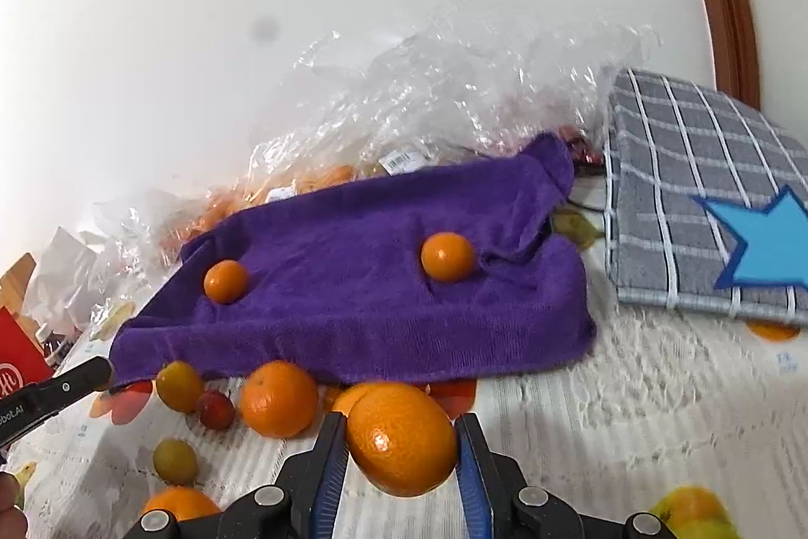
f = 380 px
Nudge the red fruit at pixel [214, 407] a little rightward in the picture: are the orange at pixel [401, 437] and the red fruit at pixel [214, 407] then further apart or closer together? closer together
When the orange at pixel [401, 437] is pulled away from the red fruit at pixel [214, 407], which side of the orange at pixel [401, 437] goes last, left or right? left
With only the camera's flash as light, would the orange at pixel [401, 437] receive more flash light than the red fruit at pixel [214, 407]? yes
